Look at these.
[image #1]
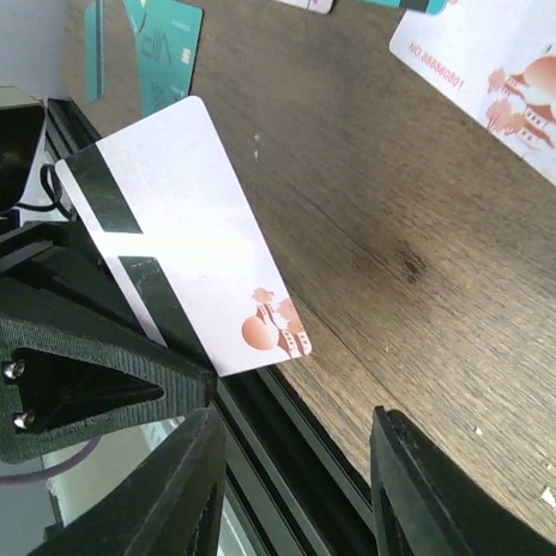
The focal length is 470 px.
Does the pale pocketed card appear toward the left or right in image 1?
left
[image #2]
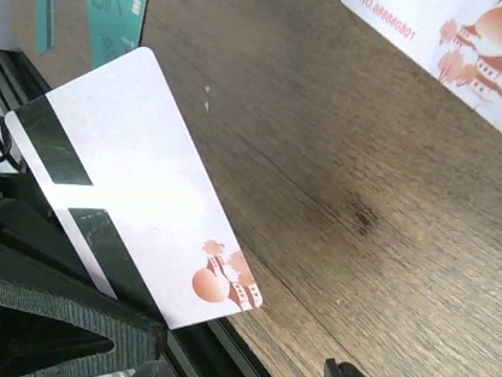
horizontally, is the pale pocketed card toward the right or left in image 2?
left
